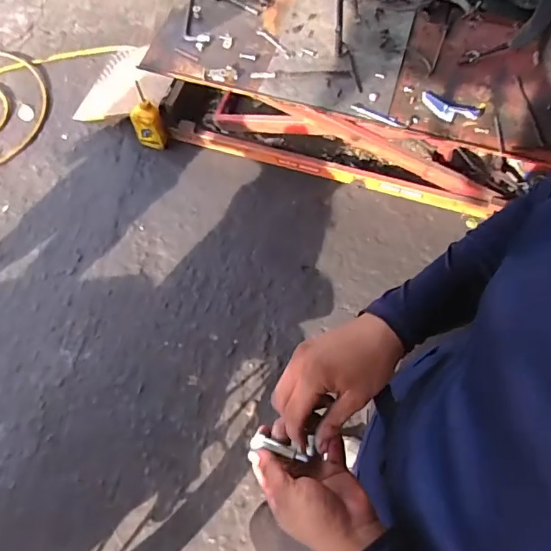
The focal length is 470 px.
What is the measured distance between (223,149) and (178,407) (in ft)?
3.199

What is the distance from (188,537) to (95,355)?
1.986 feet

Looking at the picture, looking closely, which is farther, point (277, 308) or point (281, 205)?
point (281, 205)

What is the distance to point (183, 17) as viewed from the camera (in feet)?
5.105

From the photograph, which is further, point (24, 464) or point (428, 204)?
point (428, 204)

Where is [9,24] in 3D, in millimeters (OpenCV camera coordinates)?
(-1215, -1145, 2150)

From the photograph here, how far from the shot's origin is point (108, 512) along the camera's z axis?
1323 mm

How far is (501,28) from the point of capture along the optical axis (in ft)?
5.138

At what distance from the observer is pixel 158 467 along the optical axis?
136.0 cm

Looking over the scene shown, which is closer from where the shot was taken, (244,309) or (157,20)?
(244,309)

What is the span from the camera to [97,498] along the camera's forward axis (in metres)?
1.290

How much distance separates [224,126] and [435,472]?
1.644 metres

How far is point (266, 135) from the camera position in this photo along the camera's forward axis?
5.997 ft

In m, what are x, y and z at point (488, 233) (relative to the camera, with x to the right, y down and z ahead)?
(0.216, -0.043, 0.478)

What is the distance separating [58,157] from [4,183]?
0.717ft

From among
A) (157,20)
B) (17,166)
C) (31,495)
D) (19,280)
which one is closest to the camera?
(31,495)

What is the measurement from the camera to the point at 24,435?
1407 mm

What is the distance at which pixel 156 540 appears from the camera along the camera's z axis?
1290mm

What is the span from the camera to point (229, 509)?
4.334ft

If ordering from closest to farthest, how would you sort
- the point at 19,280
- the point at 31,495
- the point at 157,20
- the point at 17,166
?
the point at 31,495 → the point at 19,280 → the point at 17,166 → the point at 157,20

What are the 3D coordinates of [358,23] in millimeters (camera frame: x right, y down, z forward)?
(280, -853, 1594)

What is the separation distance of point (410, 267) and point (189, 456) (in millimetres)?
959

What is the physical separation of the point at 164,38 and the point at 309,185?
2.352 feet
